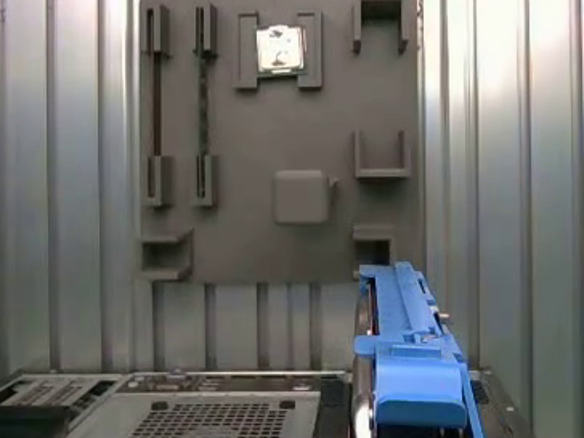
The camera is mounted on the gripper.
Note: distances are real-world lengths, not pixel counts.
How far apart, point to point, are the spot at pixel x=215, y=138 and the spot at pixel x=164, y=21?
About 9.3cm apart.

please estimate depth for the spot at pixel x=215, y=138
The camera is 47.9cm from the spot at pixel x=215, y=138.

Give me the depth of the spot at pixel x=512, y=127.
Depth: 46.2cm.

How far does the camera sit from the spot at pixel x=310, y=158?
Roughly 47.2cm from the viewpoint.

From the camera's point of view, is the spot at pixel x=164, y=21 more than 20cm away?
Yes.

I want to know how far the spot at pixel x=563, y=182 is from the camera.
46.1cm.

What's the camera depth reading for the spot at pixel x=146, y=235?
Its depth is about 45.3cm.

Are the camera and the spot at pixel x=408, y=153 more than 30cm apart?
Yes.

